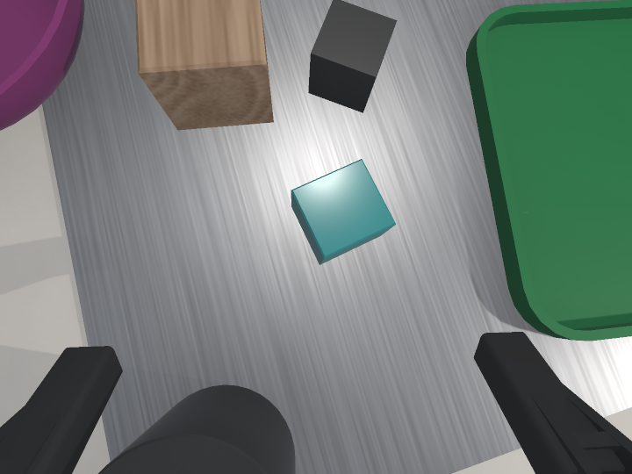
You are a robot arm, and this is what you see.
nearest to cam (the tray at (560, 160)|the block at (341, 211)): the block
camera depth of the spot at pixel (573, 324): 15.4cm
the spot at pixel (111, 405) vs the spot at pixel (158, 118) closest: the spot at pixel (111, 405)
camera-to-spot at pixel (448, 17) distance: 18.1cm
